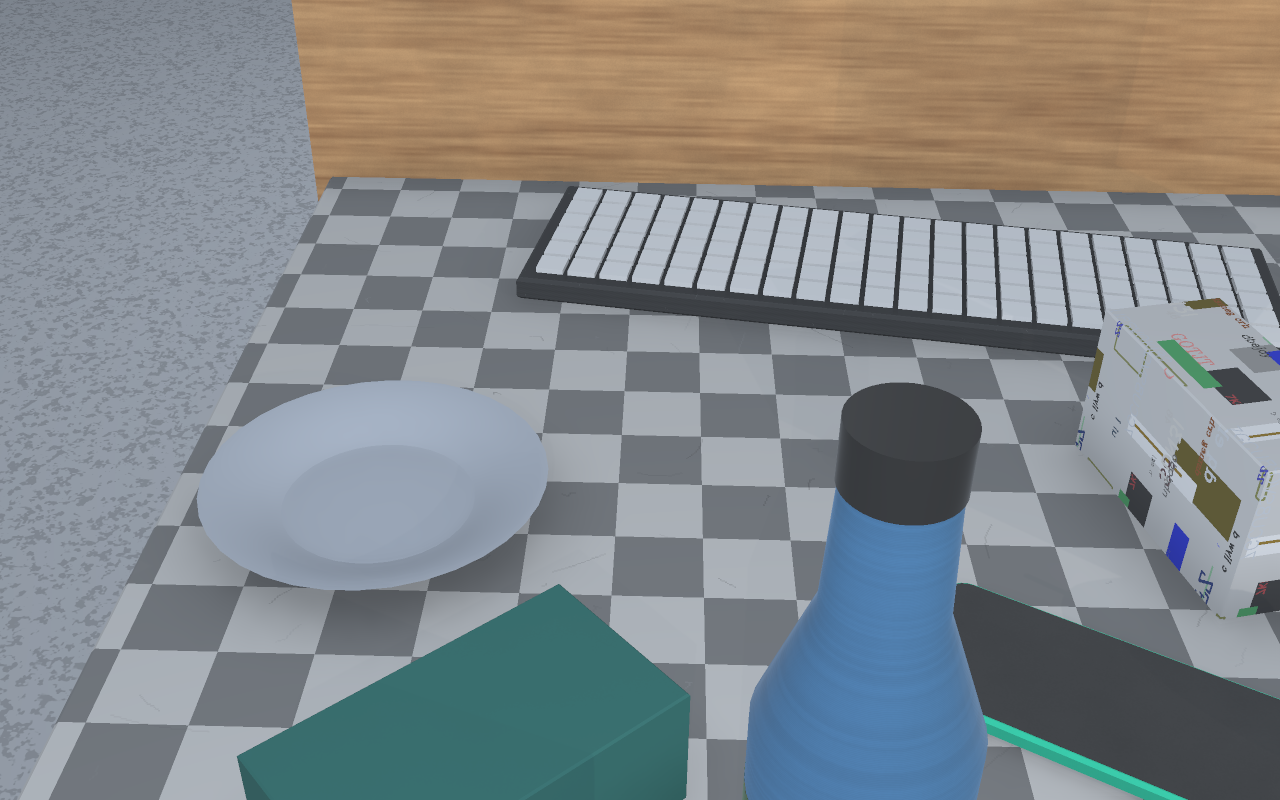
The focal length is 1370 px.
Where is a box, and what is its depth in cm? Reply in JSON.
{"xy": [1193, 443], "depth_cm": 58.4}
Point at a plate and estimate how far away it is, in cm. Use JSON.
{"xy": [372, 485], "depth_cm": 64.6}
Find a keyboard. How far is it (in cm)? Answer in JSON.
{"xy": [877, 271], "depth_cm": 80.0}
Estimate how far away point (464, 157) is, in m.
0.929
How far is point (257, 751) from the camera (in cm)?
44.6
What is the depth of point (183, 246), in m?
2.365
